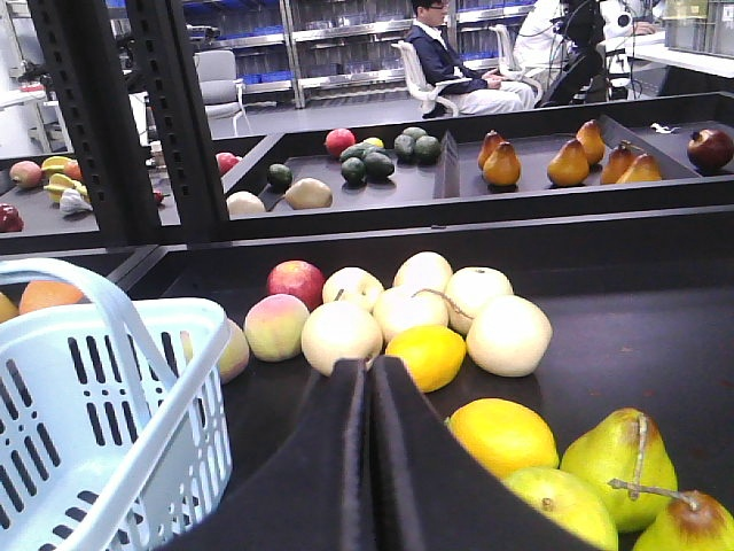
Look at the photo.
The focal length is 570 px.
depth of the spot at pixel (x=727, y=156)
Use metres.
1.059 m
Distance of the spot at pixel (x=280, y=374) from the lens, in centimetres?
62.5 cm
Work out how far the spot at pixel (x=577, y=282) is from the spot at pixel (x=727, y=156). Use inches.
21.7 in
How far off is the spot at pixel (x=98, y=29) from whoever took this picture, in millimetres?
794 mm
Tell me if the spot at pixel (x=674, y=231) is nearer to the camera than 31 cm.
no
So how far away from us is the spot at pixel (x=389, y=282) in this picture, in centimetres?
81.8 cm
